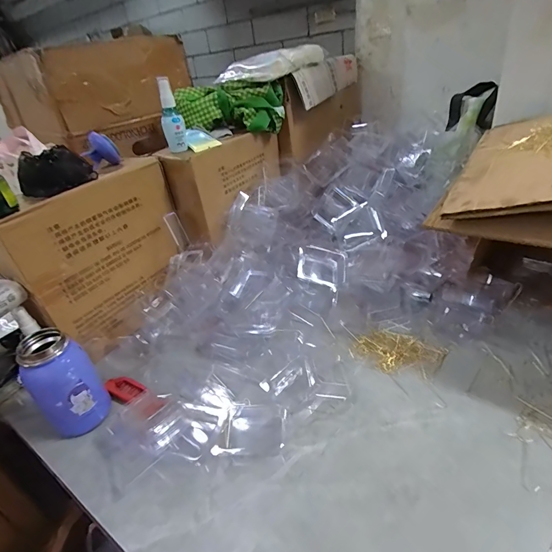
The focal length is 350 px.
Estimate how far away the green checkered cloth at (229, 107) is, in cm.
72.0
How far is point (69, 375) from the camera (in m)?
0.430
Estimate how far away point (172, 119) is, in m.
0.601
